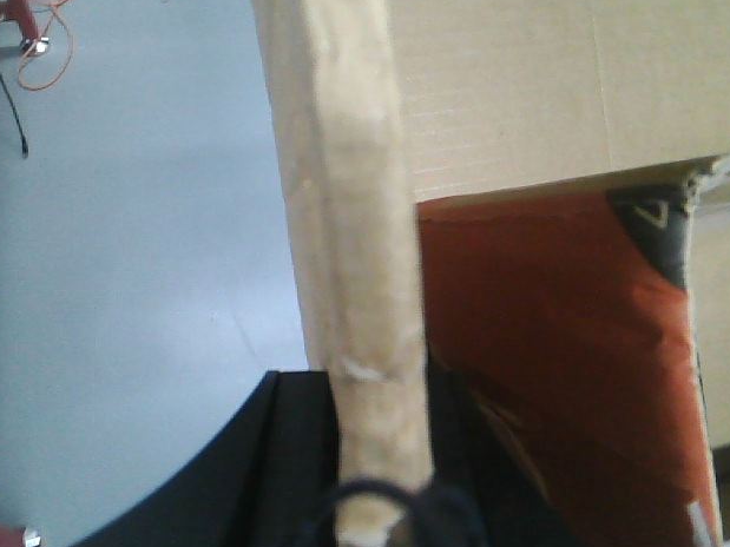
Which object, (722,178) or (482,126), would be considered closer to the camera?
(722,178)

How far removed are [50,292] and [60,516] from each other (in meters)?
0.475

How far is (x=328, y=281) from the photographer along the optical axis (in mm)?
89

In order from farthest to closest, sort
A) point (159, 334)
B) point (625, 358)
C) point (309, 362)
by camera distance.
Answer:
1. point (159, 334)
2. point (309, 362)
3. point (625, 358)

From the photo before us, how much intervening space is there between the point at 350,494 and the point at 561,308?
0.061m

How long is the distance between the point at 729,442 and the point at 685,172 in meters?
0.237

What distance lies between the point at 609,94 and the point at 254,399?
251 millimetres

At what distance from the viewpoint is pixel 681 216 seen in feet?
0.367

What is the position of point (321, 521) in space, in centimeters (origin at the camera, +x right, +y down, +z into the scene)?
(-0.6, 3.4, 8.1)

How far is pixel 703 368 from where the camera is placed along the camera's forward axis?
28.1 cm

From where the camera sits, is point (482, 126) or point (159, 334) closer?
point (482, 126)

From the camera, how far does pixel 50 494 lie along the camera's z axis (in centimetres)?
108.1

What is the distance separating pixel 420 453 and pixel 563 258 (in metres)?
0.050

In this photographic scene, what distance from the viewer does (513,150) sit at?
27.5 centimetres

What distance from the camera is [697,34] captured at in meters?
0.295

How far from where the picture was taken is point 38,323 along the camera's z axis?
1.254m

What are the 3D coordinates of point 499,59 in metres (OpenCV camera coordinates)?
(0.062, -0.099, 0.268)

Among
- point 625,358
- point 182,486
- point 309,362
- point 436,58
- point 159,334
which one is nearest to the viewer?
point 182,486

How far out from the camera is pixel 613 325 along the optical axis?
0.107 meters

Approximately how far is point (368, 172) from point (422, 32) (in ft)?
0.687

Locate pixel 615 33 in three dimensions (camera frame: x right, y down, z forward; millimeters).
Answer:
(120, -116, 280)

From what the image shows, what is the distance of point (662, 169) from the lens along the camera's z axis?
118 mm

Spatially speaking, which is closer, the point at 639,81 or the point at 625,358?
the point at 625,358
